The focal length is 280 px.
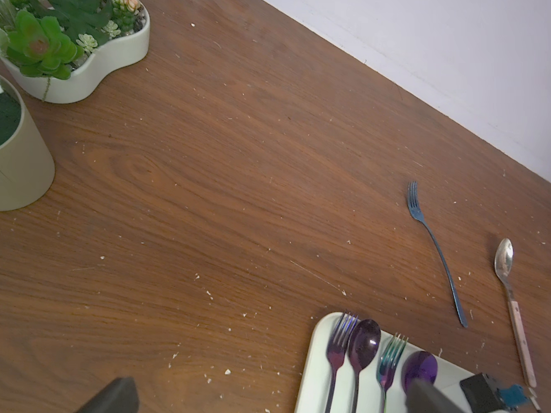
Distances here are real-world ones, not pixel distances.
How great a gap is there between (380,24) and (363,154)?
247 mm

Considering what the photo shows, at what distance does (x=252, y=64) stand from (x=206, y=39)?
0.08 metres

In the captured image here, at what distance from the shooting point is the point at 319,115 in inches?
19.31

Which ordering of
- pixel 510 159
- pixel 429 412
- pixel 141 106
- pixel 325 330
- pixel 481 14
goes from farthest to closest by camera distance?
1. pixel 510 159
2. pixel 481 14
3. pixel 141 106
4. pixel 325 330
5. pixel 429 412

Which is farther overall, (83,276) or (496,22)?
(496,22)

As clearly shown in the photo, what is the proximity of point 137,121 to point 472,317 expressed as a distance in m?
0.56

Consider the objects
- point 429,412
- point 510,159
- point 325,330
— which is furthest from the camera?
point 510,159

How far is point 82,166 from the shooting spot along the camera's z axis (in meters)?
0.29

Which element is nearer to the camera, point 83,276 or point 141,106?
point 83,276

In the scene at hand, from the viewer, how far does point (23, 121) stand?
21.6cm

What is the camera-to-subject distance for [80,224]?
270mm

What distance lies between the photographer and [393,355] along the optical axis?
1.125 feet

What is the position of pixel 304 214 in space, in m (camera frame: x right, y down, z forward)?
(0.040, 0.012, 0.389)

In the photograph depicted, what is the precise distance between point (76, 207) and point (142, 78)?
0.19 metres

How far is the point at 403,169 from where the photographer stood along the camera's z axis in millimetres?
528

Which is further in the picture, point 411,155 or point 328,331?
point 411,155

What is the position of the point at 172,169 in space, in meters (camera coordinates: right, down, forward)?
(-0.124, -0.040, 0.335)

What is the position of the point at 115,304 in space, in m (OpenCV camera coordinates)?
(-0.150, 0.087, 0.255)

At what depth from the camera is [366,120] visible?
54.4cm

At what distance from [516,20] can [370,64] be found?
243 mm

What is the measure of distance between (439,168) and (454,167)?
0.05 meters

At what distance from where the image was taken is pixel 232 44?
1.560 feet

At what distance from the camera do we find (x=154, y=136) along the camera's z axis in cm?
34.3
